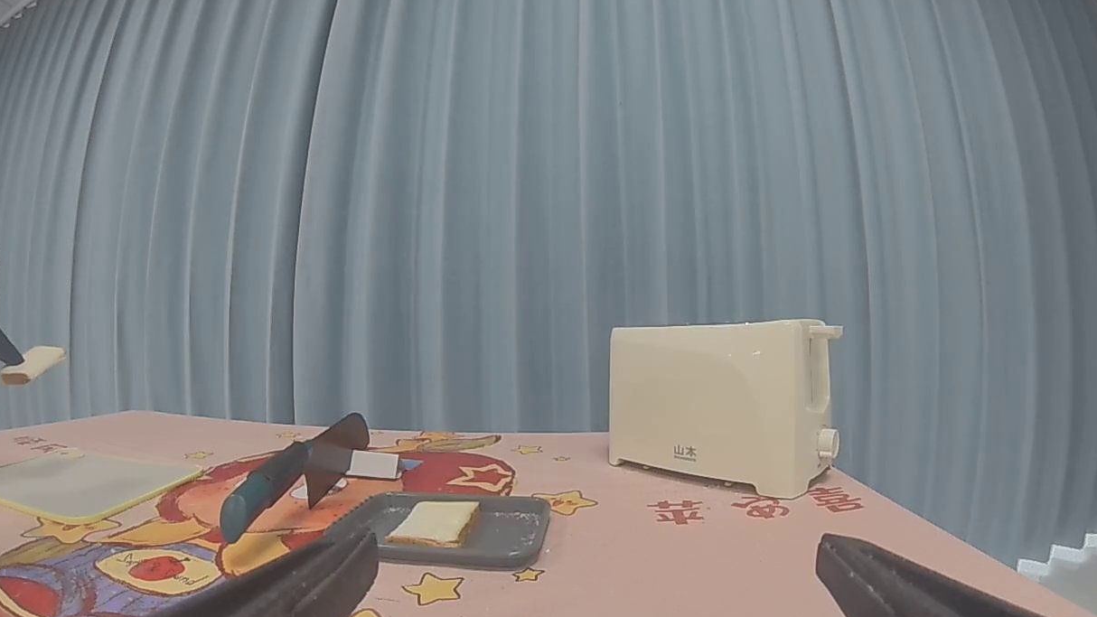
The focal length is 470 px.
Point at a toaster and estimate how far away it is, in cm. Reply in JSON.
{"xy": [730, 403], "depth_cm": 42.8}
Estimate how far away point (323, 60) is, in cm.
126.0
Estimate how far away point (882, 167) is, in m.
1.245
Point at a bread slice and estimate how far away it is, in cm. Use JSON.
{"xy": [435, 523], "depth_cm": 32.6}
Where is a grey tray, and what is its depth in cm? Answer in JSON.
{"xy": [507, 533], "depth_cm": 33.2}
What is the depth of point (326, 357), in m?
1.212
